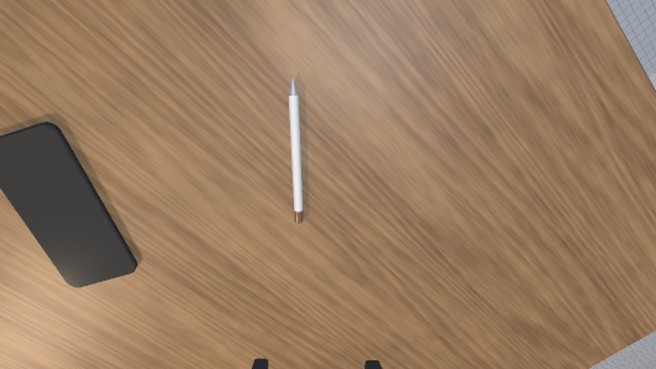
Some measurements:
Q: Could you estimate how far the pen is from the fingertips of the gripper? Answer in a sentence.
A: The Euclidean distance from the gripper fingertips to the pen is 9.6 inches.
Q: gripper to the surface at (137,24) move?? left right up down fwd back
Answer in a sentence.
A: To land the fingertips on the surface at (137,24), translate the gripper 5.2 inches left, 4.1 inches up and 9.8 inches forward.
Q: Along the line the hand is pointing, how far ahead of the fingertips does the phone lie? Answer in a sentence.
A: Along the gripper's pointing direction, the phone lies ahead of the fingertips by 9.3 inches.
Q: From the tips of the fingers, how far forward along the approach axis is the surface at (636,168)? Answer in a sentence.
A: Ignoring sideways offset, the surface at (636,168) is ahead of the fingertips along the gripper's pointing direction by 10.4 inches.
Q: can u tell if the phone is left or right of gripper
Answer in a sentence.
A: To reach the phone, the hand has to go left.
